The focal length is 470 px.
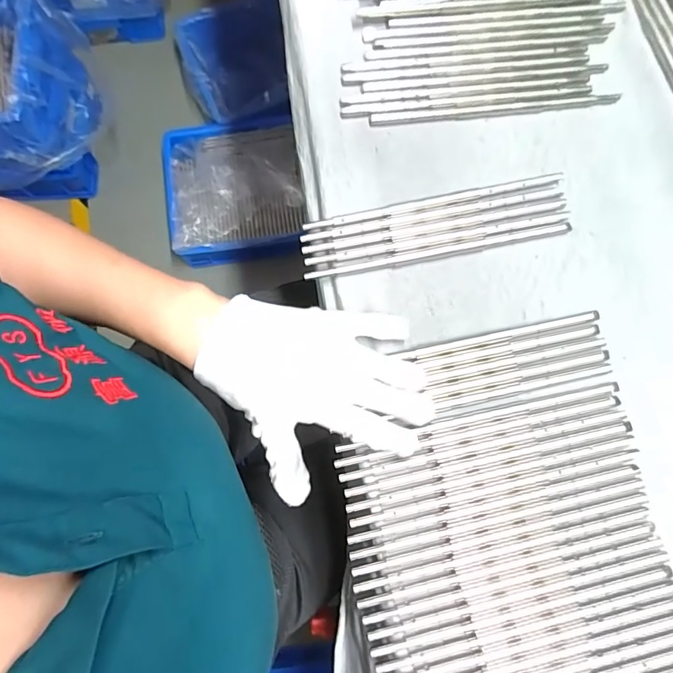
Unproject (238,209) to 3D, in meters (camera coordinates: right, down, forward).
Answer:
(-0.214, -0.278, 1.033)

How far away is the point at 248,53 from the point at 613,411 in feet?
3.89

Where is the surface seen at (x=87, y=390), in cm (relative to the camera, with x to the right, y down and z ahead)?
(-11.7, 2.5, 22.2)

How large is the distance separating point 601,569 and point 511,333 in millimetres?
171

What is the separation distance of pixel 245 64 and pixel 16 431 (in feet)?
4.02

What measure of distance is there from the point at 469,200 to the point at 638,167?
14.4 centimetres

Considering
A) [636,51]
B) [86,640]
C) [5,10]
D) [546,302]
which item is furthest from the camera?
[5,10]

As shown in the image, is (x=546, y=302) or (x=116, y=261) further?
(x=546, y=302)

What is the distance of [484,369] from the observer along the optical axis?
0.35m

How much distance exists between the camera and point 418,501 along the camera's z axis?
328 millimetres

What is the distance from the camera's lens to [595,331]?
0.36 m

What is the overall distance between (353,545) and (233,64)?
1217 millimetres

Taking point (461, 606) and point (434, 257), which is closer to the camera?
point (461, 606)

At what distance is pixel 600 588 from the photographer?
0.32 meters

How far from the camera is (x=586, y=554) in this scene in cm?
32.4

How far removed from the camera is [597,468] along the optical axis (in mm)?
335

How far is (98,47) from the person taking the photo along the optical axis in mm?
1179

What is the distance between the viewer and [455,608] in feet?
1.03

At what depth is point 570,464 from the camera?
33.5cm

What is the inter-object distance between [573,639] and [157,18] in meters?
1.41

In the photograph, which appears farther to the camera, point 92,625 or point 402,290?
point 402,290

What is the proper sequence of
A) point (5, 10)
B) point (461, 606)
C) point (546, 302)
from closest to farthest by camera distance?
point (461, 606) < point (546, 302) < point (5, 10)

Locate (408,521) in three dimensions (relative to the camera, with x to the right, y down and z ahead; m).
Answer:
(0.050, 0.128, 0.326)
